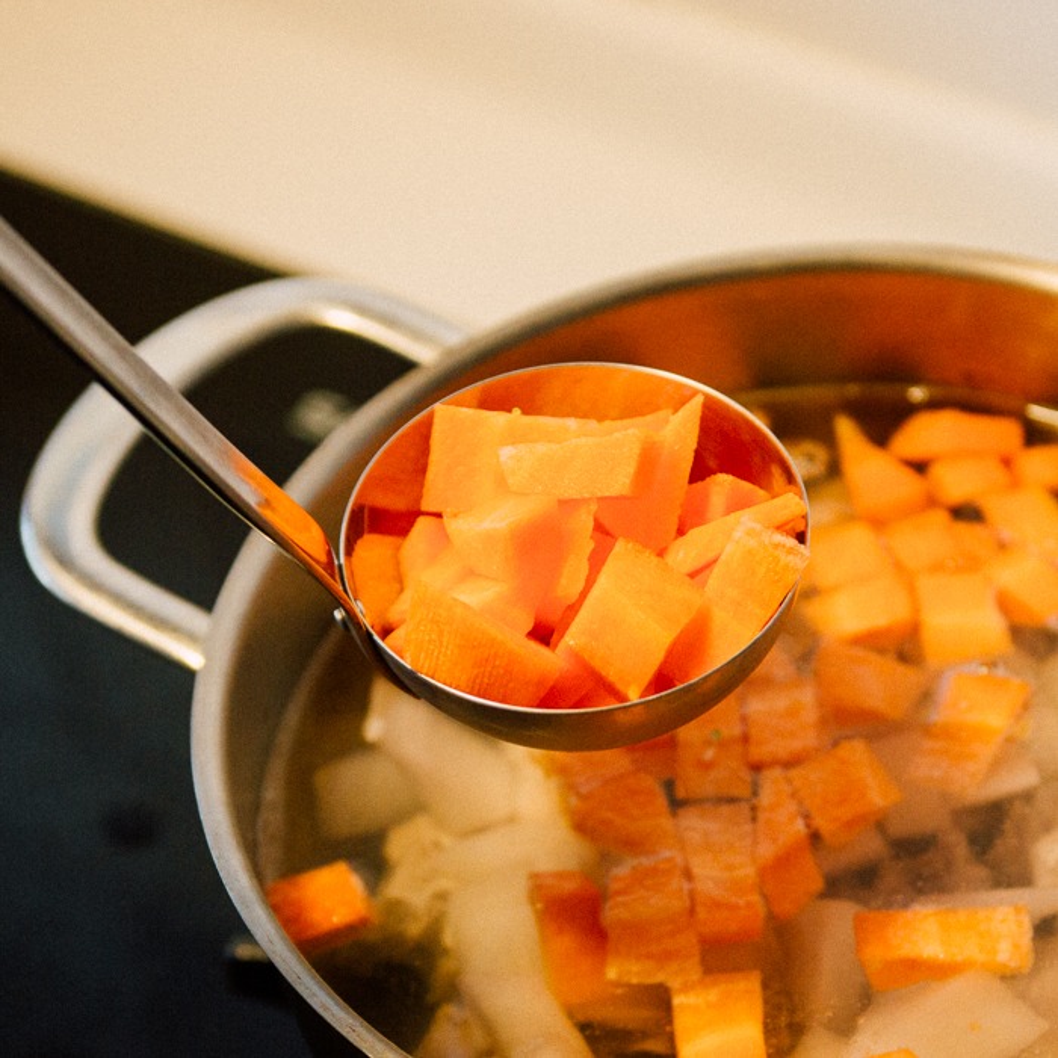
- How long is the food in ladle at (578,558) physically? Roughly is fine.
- 4 in
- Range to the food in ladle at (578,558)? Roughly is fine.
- 14 in
